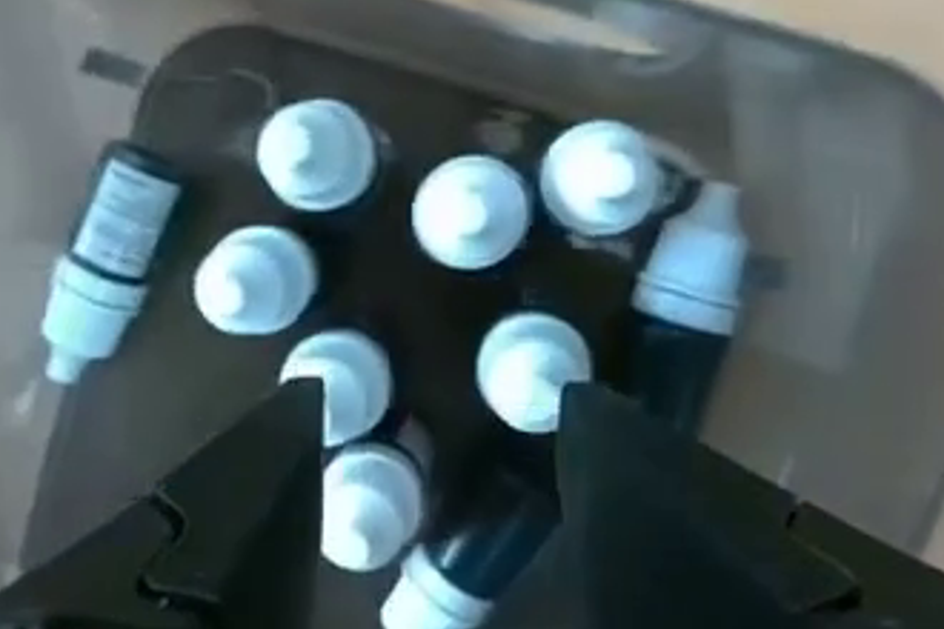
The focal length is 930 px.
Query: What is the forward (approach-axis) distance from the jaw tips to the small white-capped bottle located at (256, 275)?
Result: 3.7 centimeters
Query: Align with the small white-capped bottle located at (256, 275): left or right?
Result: Left
